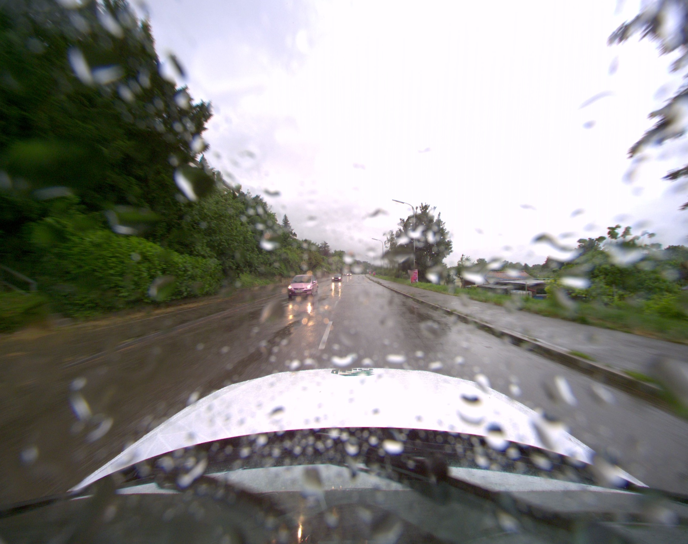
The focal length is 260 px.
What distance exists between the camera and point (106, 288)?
8.72 meters

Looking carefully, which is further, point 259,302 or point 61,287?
point 259,302

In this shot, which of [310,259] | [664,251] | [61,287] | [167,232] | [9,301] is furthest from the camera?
[310,259]

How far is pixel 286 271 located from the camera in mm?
32409

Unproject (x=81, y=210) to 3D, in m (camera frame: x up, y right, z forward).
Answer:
(1.97, -8.96, 8.62)

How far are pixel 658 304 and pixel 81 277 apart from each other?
20.2 metres

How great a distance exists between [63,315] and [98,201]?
4.14 meters

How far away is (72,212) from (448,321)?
12.6 metres

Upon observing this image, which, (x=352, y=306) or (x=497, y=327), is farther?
(x=352, y=306)

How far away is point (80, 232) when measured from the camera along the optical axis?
8097 mm

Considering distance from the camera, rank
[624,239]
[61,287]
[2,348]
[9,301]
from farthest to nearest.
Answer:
[624,239], [61,287], [9,301], [2,348]

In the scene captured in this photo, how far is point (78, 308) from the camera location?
8245mm

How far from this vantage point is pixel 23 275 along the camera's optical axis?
799cm

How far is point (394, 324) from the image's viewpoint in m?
7.52

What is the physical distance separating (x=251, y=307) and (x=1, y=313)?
725 cm

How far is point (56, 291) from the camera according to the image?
817 cm

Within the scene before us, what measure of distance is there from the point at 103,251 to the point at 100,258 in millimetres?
270

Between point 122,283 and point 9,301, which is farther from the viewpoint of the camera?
point 122,283

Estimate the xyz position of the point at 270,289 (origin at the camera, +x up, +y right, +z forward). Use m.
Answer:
(-1.78, -7.69, 25.10)

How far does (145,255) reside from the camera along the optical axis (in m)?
9.81

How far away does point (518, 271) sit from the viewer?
91.7 feet

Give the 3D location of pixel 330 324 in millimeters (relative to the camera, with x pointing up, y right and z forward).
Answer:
(-1580, -530, 7597)

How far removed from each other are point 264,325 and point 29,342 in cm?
518
